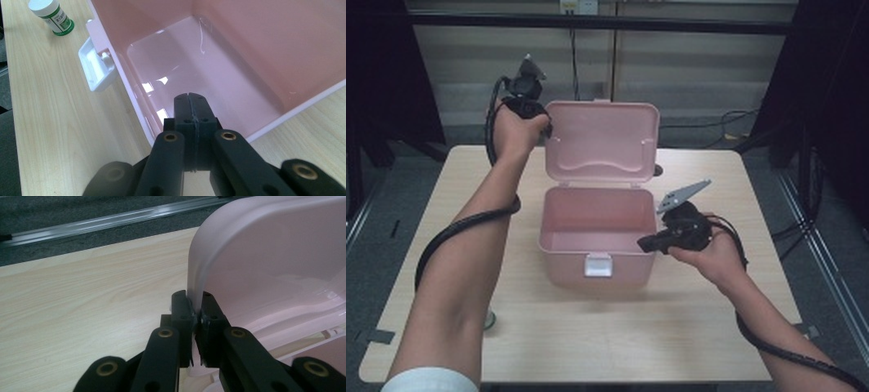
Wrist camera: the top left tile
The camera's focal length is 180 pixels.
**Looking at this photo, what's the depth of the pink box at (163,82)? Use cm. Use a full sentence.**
From the viewpoint of this photo, the pink box at (163,82) is 24.6 centimetres away.

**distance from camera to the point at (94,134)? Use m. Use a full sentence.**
The camera sees the point at (94,134) at a depth of 0.228 metres.

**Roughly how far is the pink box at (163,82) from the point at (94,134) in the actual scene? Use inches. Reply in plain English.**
Straight-line distance, the pink box at (163,82) to the point at (94,134): 4.5 inches.

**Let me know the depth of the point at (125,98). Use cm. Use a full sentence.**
From where the picture was taken, the point at (125,98) is about 24.5 centimetres away.

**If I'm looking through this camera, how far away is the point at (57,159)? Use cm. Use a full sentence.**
In this image, the depth of the point at (57,159) is roughly 21.9 centimetres.

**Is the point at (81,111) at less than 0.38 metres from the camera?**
yes

